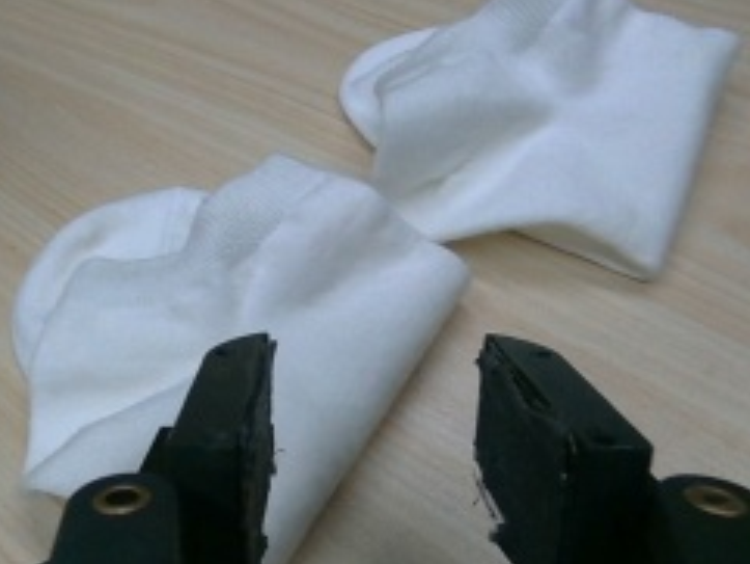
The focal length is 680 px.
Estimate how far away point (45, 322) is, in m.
0.16
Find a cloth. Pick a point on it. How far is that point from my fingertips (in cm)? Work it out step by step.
Where the fingertips would meet: pixel (369, 385), depth ≈ 11.2 cm
Cloth: pixel (530, 110), depth ≈ 16.9 cm
Forward = object depth − fingertip depth = 16.9 − 11.2 = 5.7 cm
Right of the fingertips ≈ 4.5 cm
Down from the fingertips ≈ -6.5 cm
Straight-line distance = √(forward² + right² + down²) = √(5.7² + 4.5² + (-6.5)²) = 9.7 cm
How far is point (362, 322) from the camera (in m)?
0.14
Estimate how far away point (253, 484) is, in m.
0.08
